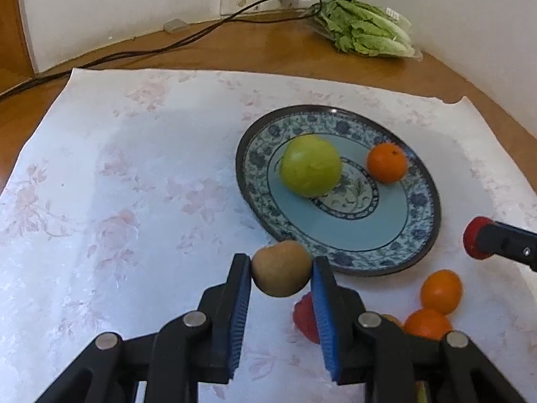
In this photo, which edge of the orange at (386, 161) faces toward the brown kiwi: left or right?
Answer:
left
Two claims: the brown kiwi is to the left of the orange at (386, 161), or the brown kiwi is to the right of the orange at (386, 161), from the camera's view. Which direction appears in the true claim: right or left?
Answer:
left
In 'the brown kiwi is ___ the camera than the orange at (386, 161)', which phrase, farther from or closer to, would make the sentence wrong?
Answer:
farther from
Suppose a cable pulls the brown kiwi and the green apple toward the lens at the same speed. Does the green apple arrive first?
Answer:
no
